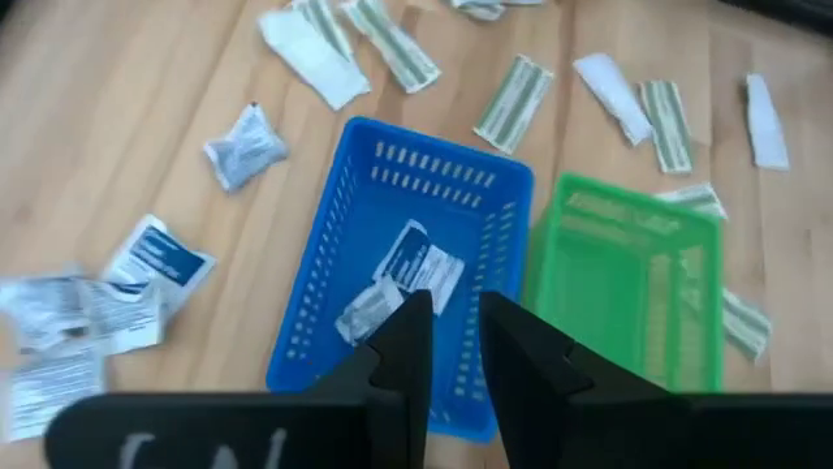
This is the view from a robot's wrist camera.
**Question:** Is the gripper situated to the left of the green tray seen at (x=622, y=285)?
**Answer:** yes

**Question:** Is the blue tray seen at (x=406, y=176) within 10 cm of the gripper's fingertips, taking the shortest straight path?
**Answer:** no

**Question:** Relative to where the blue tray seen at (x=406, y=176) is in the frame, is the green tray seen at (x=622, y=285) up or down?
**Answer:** down

